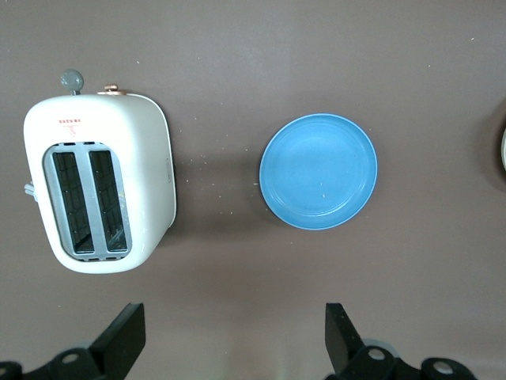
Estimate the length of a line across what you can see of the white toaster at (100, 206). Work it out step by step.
Physical size ≈ 22.1 cm
Edge pixels: (98, 92), (102, 272)
Size in pixels = √((102 − 98)² + (272 − 92)²) = 180 px
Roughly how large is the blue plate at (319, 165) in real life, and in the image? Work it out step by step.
Physical size ≈ 19.6 cm
Edge pixels: (260, 172), (376, 172)
Size in pixels = 376 − 260 = 116 px
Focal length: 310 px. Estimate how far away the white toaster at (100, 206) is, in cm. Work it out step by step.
Distance from the camera = focal length × physical size / size in pixels = 310 × 22.1 / 180 = 38.1 cm
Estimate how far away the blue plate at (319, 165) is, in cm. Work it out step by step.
Distance from the camera = focal length × physical size / size in pixels = 310 × 19.6 / 116 = 52.4 cm
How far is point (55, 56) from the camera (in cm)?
46.3
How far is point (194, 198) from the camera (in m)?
0.537
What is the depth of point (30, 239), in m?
0.545
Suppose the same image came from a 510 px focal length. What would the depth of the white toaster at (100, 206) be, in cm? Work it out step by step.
Distance from the camera = focal length × physical size / size in pixels = 510 × 22.1 / 180 = 62.6 cm
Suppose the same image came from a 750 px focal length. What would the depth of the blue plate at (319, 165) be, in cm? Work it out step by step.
Distance from the camera = focal length × physical size / size in pixels = 750 × 19.6 / 116 = 126.7 cm
